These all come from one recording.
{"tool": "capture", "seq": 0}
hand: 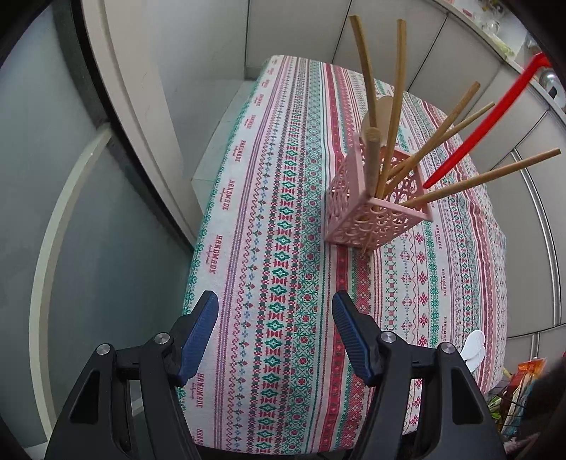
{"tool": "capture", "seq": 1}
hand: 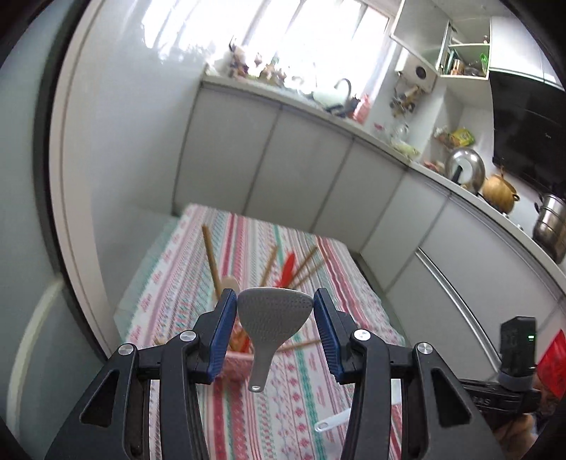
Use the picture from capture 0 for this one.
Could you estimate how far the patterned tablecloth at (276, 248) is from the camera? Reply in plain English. 9.1 inches, roughly.
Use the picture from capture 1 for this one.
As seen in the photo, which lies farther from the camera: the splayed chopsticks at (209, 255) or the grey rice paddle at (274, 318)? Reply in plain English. That would be the splayed chopsticks.
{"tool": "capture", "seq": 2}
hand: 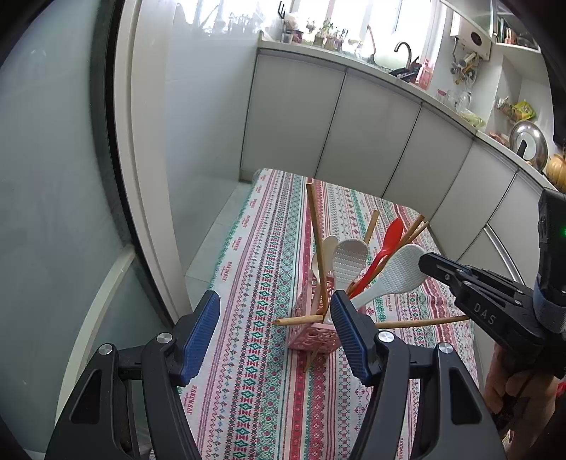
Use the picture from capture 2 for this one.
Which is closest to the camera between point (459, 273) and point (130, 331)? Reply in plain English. Point (459, 273).
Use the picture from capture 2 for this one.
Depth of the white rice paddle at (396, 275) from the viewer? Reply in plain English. The depth is 7.5 inches.
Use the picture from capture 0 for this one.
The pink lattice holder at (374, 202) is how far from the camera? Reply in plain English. It's 5.9 inches away.
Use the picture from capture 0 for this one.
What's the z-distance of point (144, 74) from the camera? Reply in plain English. 4.8 inches.
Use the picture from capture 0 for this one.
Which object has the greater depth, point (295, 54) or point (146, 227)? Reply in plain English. Point (295, 54).
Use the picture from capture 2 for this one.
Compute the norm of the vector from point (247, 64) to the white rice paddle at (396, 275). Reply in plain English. Best guess: 36.3 inches.
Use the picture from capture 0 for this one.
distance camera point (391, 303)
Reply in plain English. About 8.9 inches.
